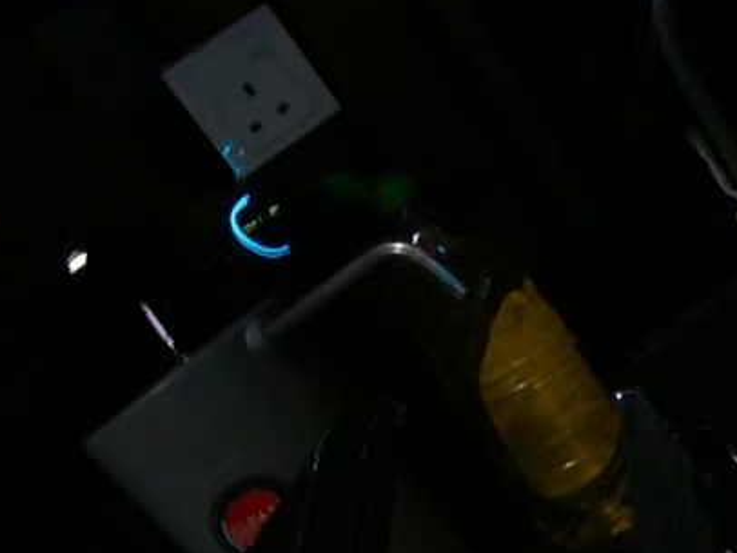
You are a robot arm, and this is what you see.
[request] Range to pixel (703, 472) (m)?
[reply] approx. 0.079 metres
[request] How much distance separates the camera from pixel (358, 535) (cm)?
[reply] approx. 7.4 centimetres
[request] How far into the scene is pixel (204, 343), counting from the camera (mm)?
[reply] approx. 368 millimetres
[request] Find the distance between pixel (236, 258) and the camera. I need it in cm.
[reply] approx. 50.4 centimetres
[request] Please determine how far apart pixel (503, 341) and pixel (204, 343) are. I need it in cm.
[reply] approx. 17.9 centimetres
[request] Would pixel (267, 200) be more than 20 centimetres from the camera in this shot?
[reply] yes
